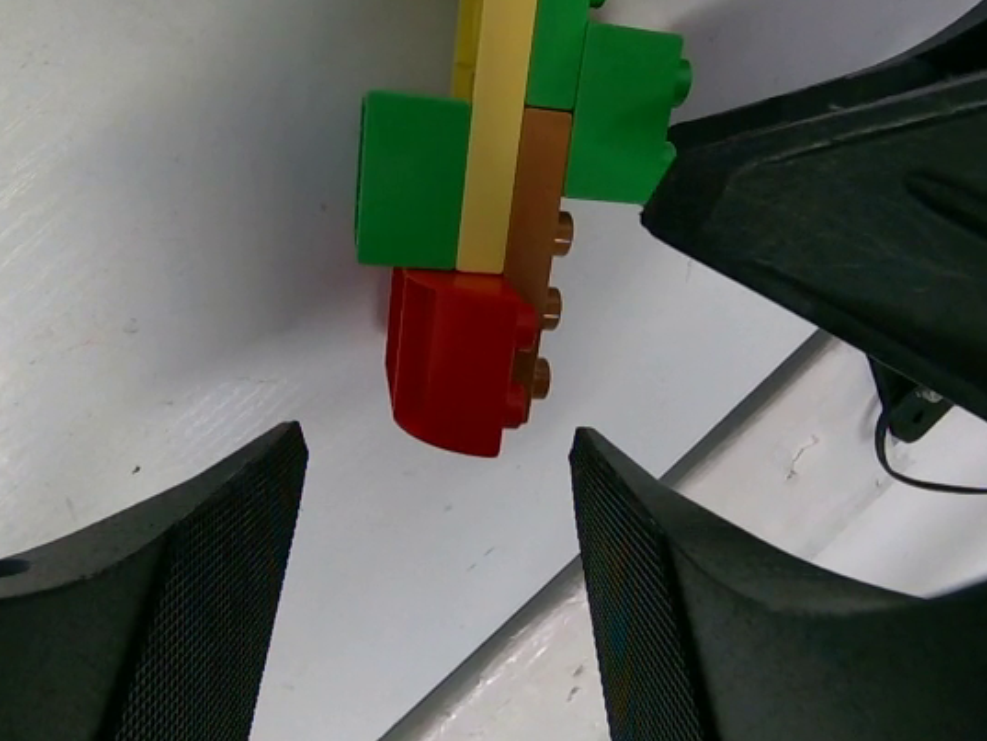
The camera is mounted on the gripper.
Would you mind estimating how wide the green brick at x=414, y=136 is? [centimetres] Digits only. 1.9
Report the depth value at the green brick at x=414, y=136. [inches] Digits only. 5.0
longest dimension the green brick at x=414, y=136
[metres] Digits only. 0.030
